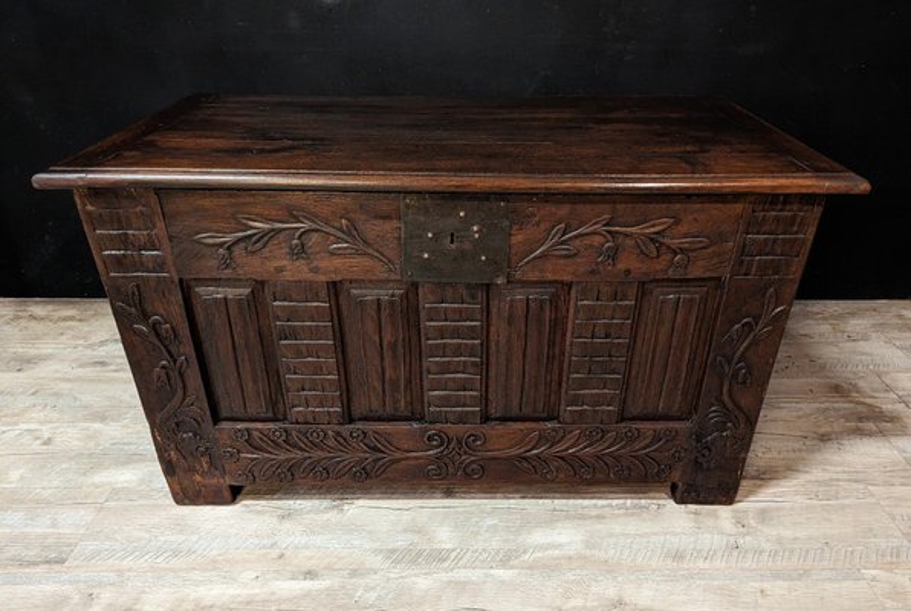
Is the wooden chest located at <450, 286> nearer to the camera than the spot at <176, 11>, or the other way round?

the wooden chest located at <450, 286>

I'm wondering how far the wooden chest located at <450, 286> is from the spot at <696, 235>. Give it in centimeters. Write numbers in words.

thirty-eight centimetres

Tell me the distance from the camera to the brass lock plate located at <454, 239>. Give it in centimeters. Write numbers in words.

one hundred thirty-six centimetres

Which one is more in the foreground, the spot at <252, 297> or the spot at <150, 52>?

the spot at <252, 297>

